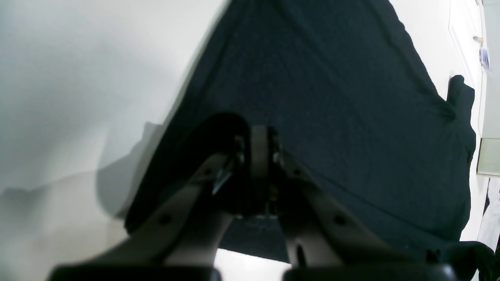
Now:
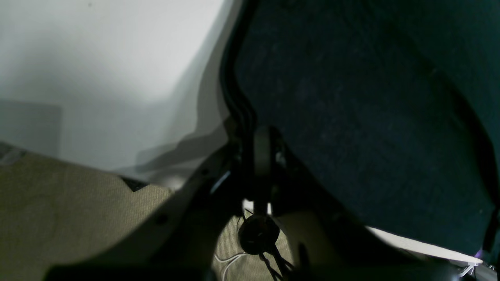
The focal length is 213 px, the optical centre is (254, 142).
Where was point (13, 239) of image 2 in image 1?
out of view
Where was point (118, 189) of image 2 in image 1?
out of view
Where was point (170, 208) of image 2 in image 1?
on the gripper
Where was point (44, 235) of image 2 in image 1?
out of view
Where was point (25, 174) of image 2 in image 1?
out of view
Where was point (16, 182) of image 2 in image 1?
out of view
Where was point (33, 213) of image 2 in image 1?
out of view
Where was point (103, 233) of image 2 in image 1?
out of view
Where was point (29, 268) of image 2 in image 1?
out of view
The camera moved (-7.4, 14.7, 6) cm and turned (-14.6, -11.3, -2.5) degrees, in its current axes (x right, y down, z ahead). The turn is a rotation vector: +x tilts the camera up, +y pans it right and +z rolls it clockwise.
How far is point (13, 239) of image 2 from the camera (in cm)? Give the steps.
Match in image 1: out of view, so can't triangulate
Estimated depth ≈ 67.4 cm
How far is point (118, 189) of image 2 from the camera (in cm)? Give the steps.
Match in image 1: out of view, so can't triangulate
Estimated depth ≈ 77.5 cm
